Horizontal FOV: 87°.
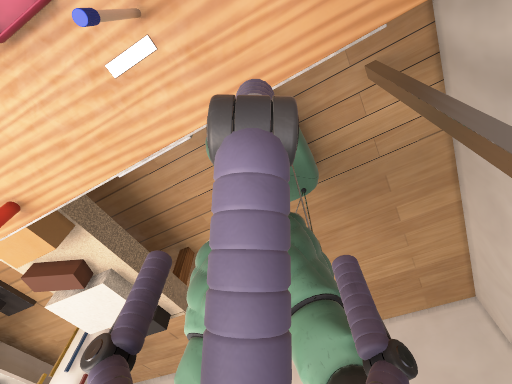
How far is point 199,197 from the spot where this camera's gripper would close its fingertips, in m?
1.552

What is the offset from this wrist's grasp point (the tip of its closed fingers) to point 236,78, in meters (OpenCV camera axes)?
(-0.031, -0.202, 0.319)

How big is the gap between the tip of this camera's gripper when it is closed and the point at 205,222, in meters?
1.672

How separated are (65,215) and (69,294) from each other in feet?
1.564

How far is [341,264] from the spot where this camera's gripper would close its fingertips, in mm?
53

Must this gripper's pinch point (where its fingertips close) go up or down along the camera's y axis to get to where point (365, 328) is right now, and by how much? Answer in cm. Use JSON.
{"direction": "down", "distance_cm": 4.4}

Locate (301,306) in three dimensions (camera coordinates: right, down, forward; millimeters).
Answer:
(93, 235, 556)

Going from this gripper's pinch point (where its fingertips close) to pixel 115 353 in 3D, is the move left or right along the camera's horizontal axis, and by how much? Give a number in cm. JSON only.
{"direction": "left", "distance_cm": 5.3}

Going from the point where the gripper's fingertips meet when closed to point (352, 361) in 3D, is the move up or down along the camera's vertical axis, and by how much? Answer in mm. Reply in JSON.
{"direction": "down", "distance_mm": 282}

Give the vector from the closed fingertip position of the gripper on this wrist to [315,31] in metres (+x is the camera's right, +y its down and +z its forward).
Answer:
(0.092, -0.257, 0.279)

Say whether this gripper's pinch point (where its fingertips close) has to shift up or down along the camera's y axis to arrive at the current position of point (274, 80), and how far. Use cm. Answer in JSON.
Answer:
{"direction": "up", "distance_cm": 19.9}

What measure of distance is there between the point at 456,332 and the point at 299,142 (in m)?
2.043

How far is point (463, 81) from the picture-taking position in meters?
1.108

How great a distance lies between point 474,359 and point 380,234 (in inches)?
45.24

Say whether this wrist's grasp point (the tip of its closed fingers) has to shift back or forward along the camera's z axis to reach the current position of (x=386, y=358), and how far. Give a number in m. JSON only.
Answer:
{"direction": "back", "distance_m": 0.028}

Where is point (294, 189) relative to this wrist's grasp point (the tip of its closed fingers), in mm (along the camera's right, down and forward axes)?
(195, -25, 1233)

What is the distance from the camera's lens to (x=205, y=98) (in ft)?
1.543

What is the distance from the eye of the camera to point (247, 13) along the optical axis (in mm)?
399

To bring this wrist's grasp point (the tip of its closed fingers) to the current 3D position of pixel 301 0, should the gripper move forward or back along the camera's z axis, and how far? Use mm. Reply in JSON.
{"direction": "forward", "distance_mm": 257}

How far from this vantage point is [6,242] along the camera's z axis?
3.437 feet
